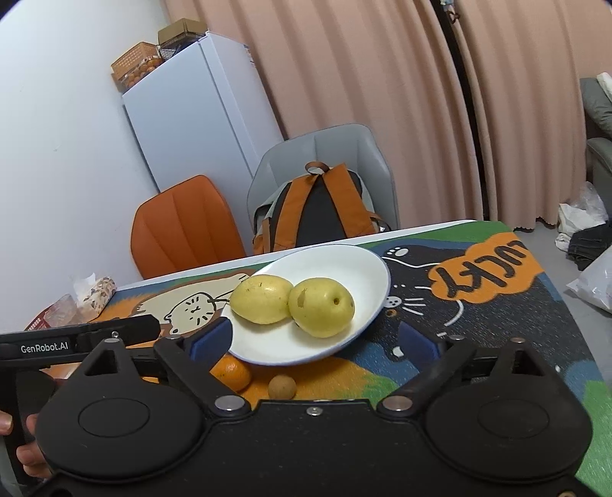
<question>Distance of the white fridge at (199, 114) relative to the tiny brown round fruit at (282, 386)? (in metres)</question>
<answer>Close to 1.098 m.</answer>
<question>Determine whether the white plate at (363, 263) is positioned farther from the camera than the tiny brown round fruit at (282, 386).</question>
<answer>Yep</answer>
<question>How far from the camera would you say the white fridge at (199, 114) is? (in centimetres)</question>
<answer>98.6 cm, roughly.</answer>
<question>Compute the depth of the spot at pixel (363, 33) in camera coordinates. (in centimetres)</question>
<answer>Depth: 108.0 cm.</answer>
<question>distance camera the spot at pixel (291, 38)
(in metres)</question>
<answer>Maybe 1.163 m.</answer>
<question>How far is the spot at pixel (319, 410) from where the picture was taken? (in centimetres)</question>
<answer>The spot at pixel (319, 410) sits about 5.6 cm away.</answer>
